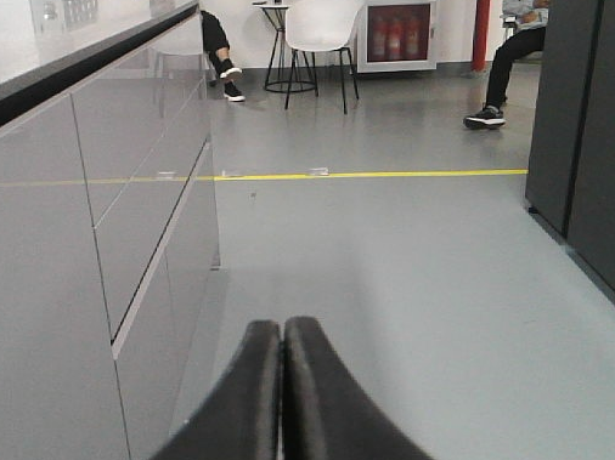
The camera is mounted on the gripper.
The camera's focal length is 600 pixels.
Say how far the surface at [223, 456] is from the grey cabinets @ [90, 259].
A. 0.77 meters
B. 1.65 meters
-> A. 0.77 meters
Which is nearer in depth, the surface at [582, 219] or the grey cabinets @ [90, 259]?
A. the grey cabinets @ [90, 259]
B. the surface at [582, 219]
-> A. the grey cabinets @ [90, 259]
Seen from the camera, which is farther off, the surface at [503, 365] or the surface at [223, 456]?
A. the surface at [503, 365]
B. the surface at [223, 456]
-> A. the surface at [503, 365]
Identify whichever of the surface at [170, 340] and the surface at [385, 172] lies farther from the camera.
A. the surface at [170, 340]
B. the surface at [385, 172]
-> B. the surface at [385, 172]
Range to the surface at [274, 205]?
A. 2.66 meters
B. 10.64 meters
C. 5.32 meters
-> A. 2.66 meters
